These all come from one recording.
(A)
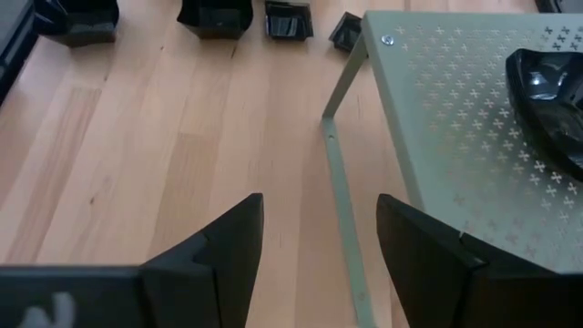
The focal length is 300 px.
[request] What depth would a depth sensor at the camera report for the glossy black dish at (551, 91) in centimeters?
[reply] 18.2 cm
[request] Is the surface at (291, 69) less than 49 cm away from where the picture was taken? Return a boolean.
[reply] True
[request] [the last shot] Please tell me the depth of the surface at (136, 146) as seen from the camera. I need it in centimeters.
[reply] 31.4 cm
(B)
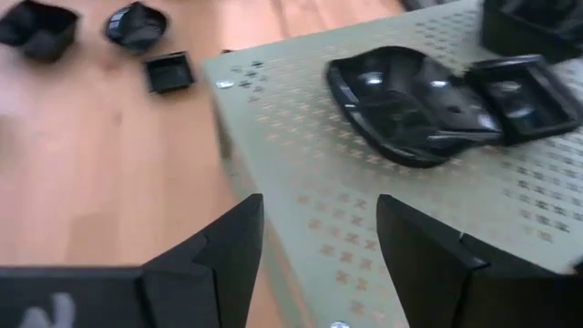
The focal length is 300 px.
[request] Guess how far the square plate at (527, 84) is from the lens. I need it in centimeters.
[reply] 22.2 cm
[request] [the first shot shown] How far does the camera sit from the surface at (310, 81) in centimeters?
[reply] 37.7 cm
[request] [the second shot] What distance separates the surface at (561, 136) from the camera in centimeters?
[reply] 20.6 cm
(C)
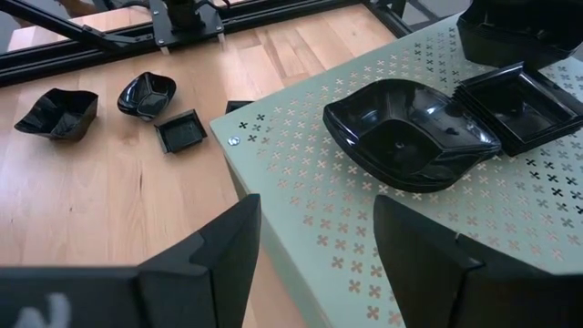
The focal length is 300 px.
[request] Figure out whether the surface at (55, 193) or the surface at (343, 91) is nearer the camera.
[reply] The surface at (343, 91)
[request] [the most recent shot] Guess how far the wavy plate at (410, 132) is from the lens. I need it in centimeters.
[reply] 19.4 cm
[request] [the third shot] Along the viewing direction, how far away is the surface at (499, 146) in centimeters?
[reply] 17.8 cm
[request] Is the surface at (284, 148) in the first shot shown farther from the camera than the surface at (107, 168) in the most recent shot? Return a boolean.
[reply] False
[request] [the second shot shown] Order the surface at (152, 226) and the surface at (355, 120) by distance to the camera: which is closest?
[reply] The surface at (355, 120)
